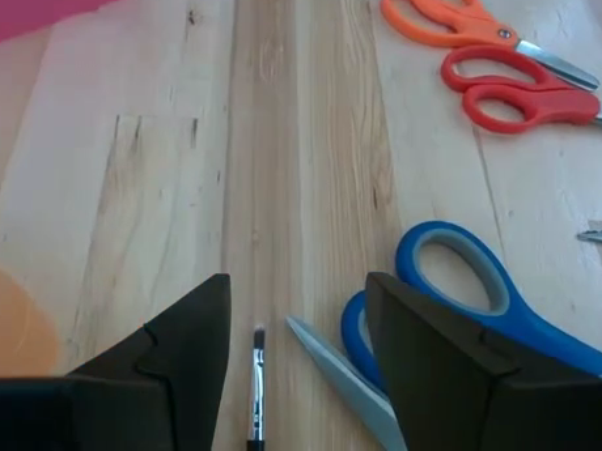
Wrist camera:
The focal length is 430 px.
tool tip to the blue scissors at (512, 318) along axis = 4 centimeters
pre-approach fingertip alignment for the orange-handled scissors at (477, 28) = right 11 centimeters / up 8 centimeters
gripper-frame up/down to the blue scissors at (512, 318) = down 3 centimeters
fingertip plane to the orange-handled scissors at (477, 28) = 16 centimeters
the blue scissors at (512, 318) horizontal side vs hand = right
